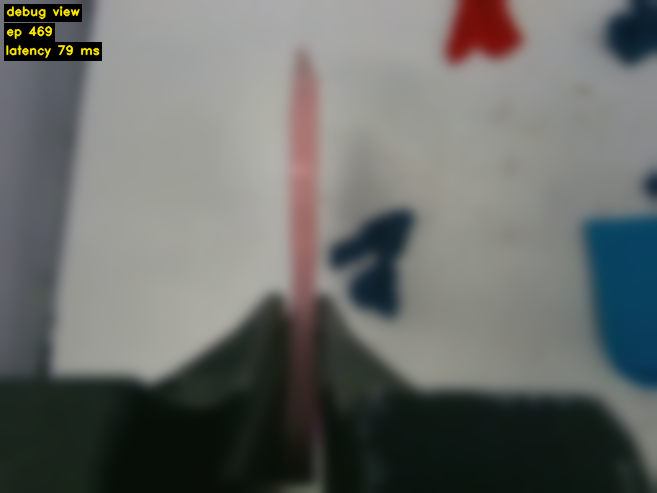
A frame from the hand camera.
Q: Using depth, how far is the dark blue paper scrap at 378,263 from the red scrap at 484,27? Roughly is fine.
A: Straight-line distance, the dark blue paper scrap at 378,263 to the red scrap at 484,27: 18 cm.
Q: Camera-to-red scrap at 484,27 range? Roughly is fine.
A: The depth at the red scrap at 484,27 is 31 cm.
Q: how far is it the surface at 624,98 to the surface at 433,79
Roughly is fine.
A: The vector from the surface at 624,98 to the surface at 433,79 has a length of 13 cm.
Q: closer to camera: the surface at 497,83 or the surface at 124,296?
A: Looking at the surface at 497,83 and the surface at 124,296, what sits nearer the lens is the surface at 497,83.
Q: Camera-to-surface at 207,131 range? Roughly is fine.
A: The z-distance from the camera to the surface at 207,131 is 36 cm.
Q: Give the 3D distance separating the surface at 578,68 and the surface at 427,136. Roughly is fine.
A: From the surface at 578,68 to the surface at 427,136 it is 11 cm.
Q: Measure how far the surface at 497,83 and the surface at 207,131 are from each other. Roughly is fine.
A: The segment joining the surface at 497,83 and the surface at 207,131 has a length of 22 cm.
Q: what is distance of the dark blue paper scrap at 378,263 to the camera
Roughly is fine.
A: From the viewpoint of this photo, the dark blue paper scrap at 378,263 is 33 cm away.
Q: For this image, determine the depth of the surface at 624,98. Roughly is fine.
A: The camera sees the surface at 624,98 at a depth of 30 cm.
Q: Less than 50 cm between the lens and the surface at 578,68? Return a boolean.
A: True
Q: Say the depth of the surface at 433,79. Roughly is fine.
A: The surface at 433,79 is at a depth of 33 cm.
